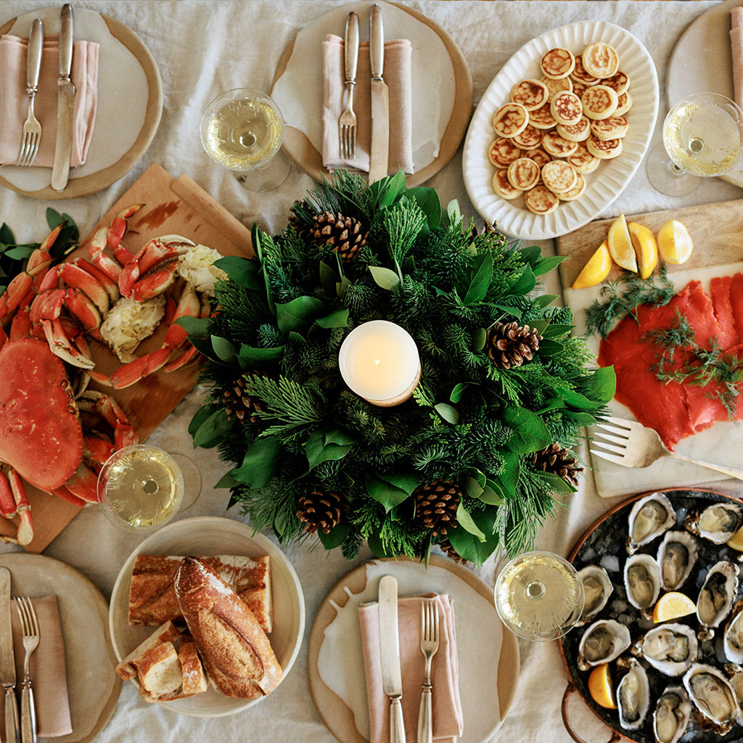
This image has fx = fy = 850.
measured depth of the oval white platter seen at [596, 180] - 109 centimeters
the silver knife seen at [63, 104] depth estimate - 111 centimeters
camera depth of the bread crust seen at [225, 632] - 101 centimeters
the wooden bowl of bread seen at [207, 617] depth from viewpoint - 100 centimeters
